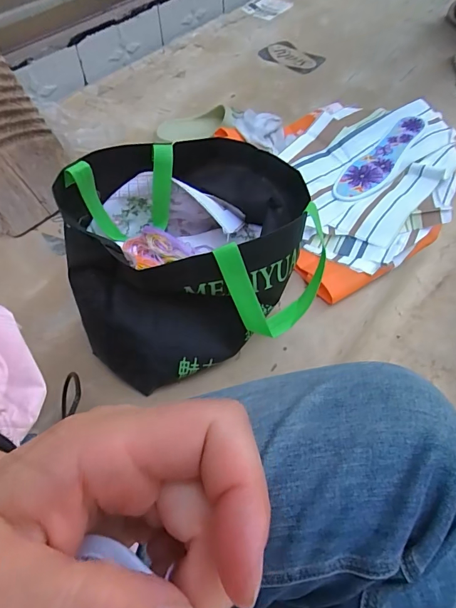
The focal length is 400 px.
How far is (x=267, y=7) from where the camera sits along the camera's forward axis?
3.965 ft

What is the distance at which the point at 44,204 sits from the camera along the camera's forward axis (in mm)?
674

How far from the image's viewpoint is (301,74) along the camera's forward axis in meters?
1.011

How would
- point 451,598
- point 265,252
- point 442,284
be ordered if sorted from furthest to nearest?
point 442,284 > point 265,252 > point 451,598

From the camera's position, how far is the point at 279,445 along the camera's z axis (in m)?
0.271

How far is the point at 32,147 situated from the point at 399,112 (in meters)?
0.662

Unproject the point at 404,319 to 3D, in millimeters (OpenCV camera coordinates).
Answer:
(312, 28, 701)

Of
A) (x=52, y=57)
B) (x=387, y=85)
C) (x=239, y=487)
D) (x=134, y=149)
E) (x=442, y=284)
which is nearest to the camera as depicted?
(x=239, y=487)

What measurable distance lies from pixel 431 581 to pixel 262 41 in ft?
4.055

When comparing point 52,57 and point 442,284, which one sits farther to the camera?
point 52,57

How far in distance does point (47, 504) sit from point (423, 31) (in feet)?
5.041

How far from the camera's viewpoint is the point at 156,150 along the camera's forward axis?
0.481 meters

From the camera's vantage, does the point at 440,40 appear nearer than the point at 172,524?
No

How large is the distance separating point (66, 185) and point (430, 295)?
643 mm

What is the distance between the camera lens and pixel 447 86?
39.69 inches

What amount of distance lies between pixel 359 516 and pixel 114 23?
1062 mm

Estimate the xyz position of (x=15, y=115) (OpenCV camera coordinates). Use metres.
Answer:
(-0.337, -0.300, 0.630)

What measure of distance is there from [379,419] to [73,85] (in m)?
0.957

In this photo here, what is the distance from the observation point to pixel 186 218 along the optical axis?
0.565m

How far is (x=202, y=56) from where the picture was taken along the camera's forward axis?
1.007 m

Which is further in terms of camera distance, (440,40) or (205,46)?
(440,40)

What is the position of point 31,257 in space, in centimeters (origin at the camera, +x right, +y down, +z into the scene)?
(-32.2, -7.5, 64.9)

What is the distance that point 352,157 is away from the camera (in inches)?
28.08
